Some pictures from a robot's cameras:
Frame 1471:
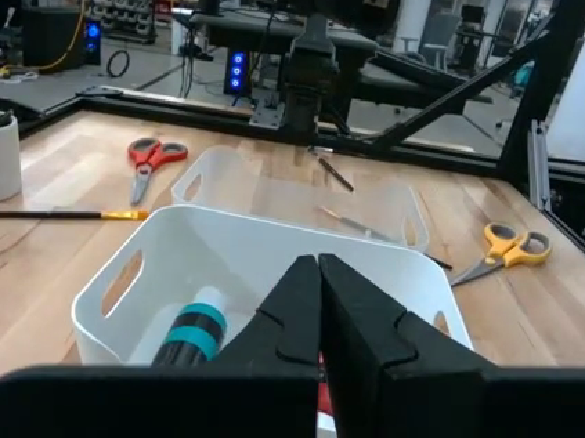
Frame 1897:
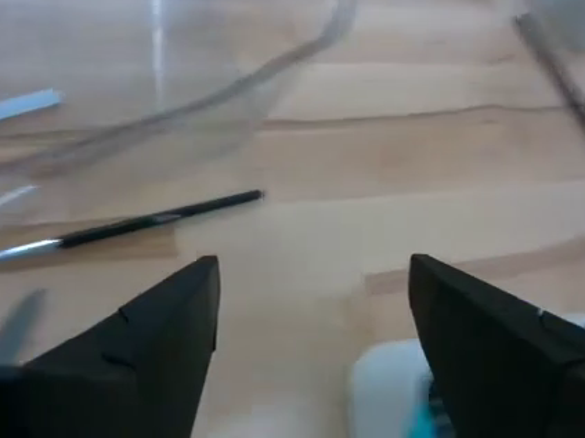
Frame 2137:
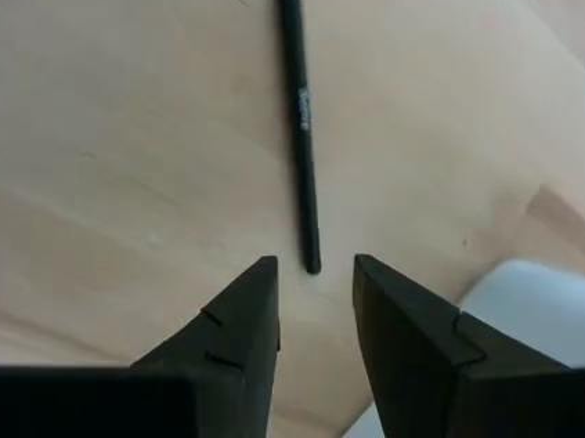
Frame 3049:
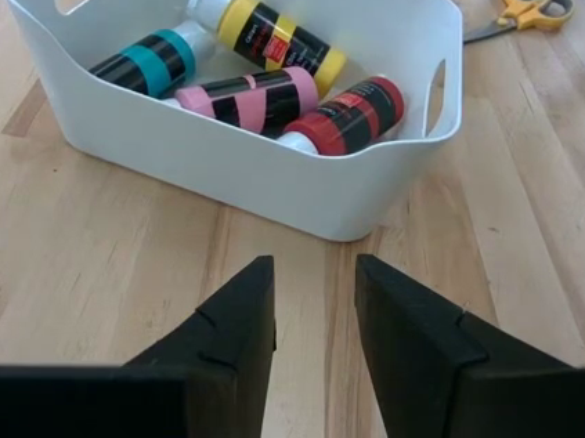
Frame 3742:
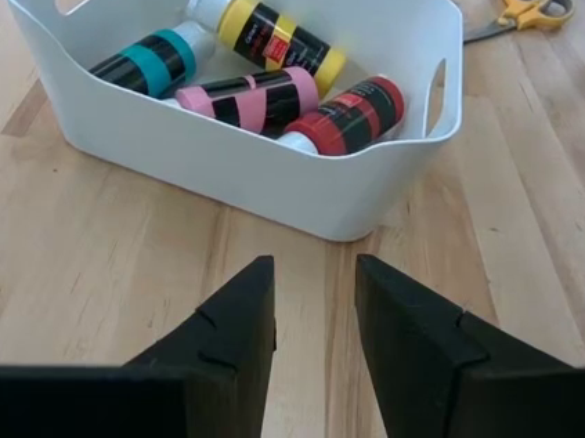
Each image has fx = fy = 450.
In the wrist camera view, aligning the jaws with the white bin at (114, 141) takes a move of 0.089 m to the left and 0.006 m up.
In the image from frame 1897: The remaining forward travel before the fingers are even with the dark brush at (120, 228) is 0.102 m.
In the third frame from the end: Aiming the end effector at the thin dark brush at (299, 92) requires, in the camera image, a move up.
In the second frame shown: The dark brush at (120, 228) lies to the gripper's left.
